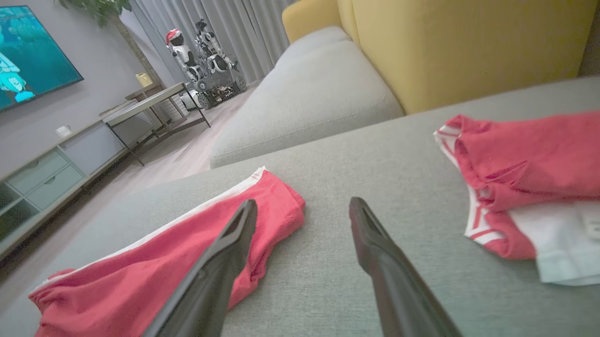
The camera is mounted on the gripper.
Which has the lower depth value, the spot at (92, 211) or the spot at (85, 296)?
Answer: the spot at (85, 296)
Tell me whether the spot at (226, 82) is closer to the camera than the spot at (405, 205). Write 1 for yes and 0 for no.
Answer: 0
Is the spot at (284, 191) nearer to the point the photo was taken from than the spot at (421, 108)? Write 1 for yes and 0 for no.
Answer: 1
